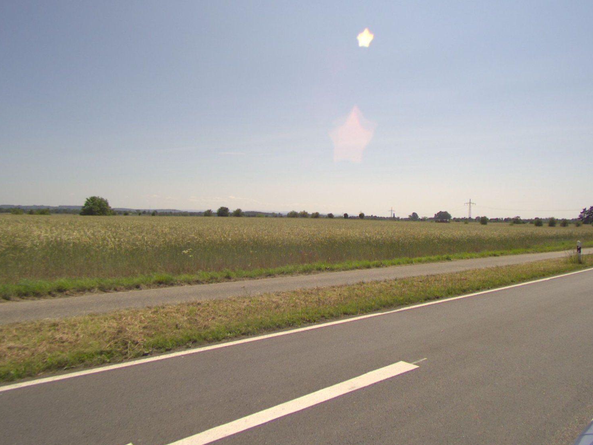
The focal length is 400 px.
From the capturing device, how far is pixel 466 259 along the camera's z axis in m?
19.5

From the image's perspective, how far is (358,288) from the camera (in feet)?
31.2

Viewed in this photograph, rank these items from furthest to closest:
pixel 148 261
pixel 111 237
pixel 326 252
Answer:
pixel 326 252, pixel 111 237, pixel 148 261

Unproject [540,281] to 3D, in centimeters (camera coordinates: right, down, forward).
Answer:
(688, 160, 1141)

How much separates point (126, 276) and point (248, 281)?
11.3 ft

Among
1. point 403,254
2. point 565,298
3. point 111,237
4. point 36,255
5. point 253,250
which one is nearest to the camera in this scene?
point 565,298

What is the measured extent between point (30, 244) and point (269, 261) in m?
7.31

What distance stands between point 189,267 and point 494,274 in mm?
9422

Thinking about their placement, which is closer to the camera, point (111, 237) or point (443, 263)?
point (111, 237)

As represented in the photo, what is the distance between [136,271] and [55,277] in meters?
2.01

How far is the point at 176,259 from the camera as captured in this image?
12442mm

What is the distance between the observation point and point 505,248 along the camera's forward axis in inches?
1071

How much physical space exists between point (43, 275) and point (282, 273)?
6642mm

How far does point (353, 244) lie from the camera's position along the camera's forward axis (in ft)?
57.5

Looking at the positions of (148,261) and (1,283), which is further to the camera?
(148,261)

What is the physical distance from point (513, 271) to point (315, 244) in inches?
274

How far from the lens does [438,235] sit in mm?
22602

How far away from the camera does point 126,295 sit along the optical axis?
8956mm

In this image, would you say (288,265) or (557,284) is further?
(288,265)

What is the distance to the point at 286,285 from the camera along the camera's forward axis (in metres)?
10.5

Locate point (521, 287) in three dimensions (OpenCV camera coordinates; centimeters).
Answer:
(574, 160, 1034)

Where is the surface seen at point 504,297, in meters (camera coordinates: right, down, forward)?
(4.54, 1.57, 8.79)

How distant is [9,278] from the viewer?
951 cm
